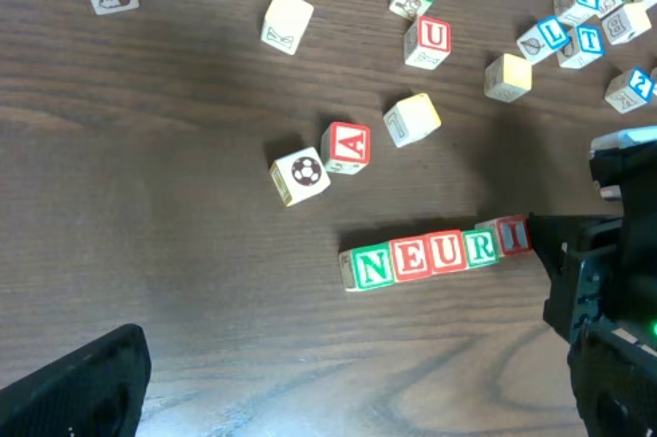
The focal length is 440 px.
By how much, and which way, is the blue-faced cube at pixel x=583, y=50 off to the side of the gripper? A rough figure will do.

Best guess: 22 centimetres to the right.

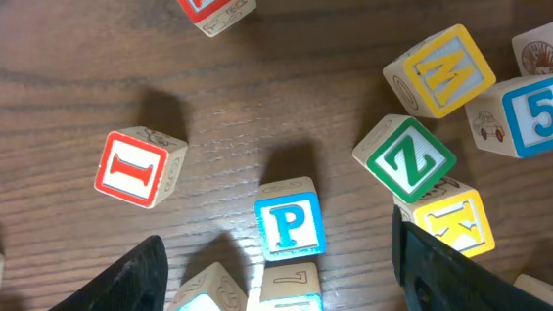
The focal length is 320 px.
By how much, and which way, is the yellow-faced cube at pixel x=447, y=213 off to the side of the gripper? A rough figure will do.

Best guess: 8 centimetres to the right.

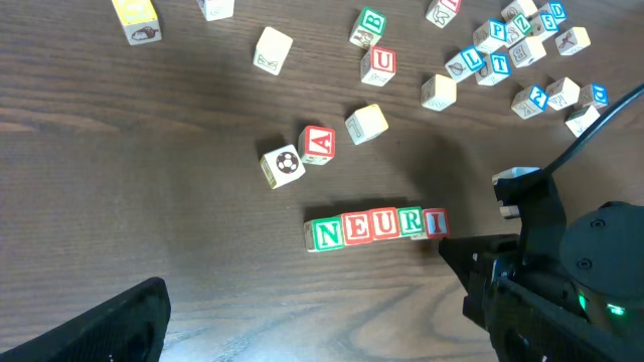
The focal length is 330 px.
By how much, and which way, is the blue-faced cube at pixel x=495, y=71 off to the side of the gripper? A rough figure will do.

Best guess: 22 centimetres to the right.

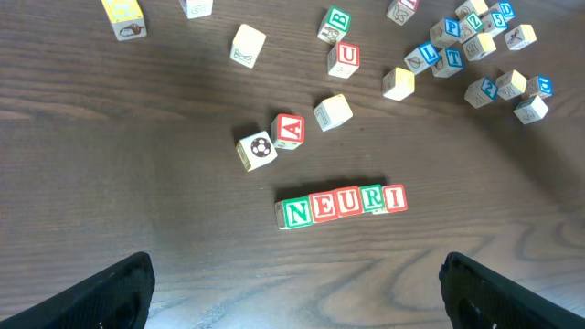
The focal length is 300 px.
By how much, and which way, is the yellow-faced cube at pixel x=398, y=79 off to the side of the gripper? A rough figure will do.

Best guess: 14 centimetres to the right.

